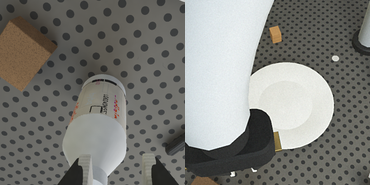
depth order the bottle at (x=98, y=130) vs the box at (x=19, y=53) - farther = box
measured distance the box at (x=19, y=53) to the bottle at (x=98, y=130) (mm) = 134
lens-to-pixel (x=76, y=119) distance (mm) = 214
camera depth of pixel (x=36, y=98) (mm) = 324
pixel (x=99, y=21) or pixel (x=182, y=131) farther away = pixel (x=182, y=131)
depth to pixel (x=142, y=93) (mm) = 299
